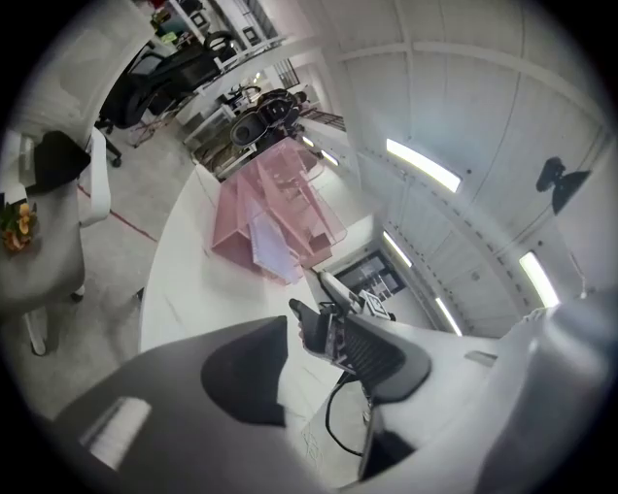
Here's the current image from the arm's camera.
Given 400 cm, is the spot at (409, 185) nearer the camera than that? yep
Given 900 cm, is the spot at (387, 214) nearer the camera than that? yep
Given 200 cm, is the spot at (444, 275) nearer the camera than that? nope
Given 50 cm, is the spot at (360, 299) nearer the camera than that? yep
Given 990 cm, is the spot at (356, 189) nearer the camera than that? yep
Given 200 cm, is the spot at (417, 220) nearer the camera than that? nope
